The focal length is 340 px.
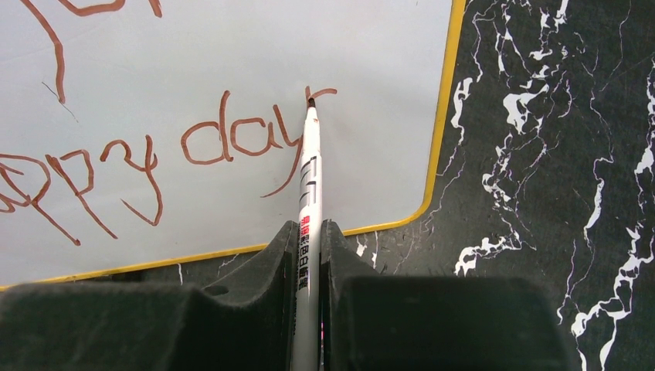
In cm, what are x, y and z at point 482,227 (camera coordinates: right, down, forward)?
(13.4, 3.3, 28.9)

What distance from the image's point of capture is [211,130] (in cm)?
17.7

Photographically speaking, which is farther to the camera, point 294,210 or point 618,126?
point 618,126

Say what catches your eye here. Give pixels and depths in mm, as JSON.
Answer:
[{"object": "white marker", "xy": [309, 193], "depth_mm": 145}]

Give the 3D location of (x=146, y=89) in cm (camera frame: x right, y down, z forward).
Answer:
(-8.5, -4.7, 15.6)

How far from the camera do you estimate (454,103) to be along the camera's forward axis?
12.12 inches

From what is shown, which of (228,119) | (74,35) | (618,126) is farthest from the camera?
(618,126)

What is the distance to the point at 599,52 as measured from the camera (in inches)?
12.63

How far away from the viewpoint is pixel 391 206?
24.0 centimetres

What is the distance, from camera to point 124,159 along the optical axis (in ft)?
0.589

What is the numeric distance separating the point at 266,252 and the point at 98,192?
14.3 centimetres

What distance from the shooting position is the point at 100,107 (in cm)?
15.8

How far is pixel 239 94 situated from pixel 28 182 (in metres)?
0.127

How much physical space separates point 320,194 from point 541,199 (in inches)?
9.56

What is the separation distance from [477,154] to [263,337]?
0.936 feet

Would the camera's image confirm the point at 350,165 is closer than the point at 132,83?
No

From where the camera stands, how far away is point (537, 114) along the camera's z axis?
0.308 meters

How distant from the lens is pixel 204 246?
0.789 feet
